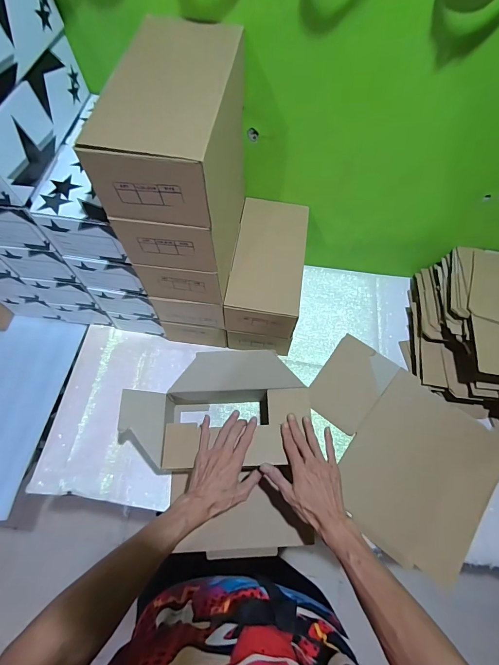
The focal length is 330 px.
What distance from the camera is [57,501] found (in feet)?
4.471

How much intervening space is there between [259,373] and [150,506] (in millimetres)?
330

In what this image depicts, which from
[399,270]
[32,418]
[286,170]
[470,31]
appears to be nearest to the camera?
[470,31]

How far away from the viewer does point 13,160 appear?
428 millimetres

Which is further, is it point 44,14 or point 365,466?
point 365,466

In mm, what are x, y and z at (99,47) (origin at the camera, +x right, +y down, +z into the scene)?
(-227, -431, 504)

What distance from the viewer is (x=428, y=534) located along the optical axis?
2.050 ft

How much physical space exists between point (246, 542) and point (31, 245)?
25.18 inches

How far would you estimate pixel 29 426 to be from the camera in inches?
27.55

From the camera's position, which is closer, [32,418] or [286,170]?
[286,170]

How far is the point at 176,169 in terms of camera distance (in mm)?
354

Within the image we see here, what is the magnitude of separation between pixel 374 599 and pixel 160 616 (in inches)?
11.52

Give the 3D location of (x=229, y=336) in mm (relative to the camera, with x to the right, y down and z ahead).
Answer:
(-44, 8, 725)

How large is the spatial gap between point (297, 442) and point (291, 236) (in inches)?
15.61

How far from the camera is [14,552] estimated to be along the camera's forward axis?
1.291m

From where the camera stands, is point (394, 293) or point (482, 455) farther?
point (394, 293)

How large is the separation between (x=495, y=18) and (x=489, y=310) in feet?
1.501

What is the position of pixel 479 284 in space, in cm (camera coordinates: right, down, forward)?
(47.7, -10.0, 69.1)

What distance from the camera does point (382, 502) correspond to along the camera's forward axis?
0.658m

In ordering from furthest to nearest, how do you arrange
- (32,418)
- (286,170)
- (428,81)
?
(32,418), (286,170), (428,81)

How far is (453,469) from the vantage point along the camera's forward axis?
659 mm

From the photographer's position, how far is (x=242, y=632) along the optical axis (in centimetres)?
37.3

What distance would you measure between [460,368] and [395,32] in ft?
1.949
